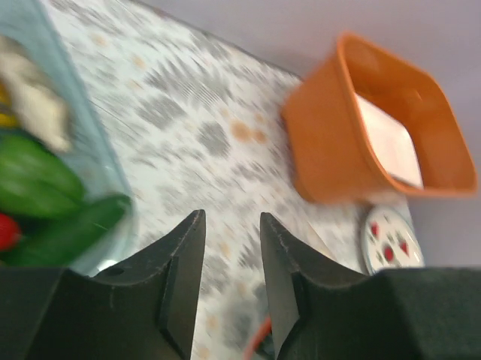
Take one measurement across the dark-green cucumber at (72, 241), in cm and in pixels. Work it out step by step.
Physical span ≈ 3.6 cm
Endpoints: (59, 219), (81, 254)
Span in pixels = √((81 − 59)² + (254 − 219)²) = 41 px
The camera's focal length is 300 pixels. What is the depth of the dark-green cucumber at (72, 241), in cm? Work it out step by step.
Distance from the camera = focal length × physical span / span in pixels = 300 × 3.6 / 41 = 26.3 cm
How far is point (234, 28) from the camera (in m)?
0.56
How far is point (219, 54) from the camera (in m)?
0.54
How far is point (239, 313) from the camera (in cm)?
39.5
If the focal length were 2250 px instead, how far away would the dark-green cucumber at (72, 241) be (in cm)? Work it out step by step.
Distance from the camera = focal length × physical span / span in pixels = 2250 × 3.6 / 41 = 197.6 cm
